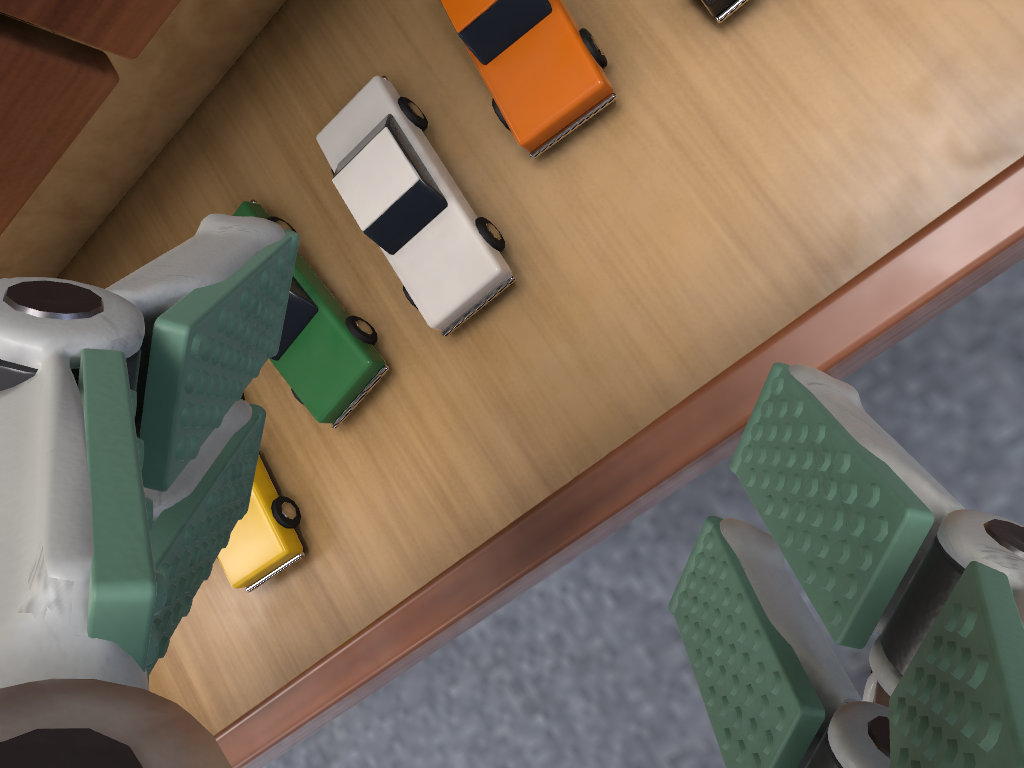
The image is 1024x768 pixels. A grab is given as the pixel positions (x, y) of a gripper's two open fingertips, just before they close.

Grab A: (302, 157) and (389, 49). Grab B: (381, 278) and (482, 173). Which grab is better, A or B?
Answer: B

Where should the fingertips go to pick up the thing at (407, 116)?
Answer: [[368, 246], [472, 156]]

